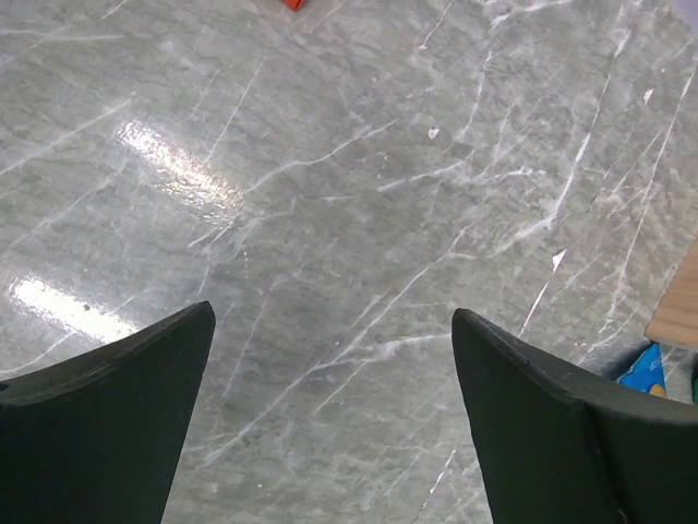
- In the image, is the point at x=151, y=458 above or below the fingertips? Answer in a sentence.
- The point at x=151, y=458 appears below the fingertips in the image.
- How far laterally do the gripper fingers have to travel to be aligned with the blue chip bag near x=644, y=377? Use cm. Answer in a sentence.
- Compared with the fingertips, the blue chip bag sits off to the side by 29.9 cm to the right.
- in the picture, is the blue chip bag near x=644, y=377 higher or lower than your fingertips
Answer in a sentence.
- The blue chip bag near x=644, y=377 is lower in the picture.
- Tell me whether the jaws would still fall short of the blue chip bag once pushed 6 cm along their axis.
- yes
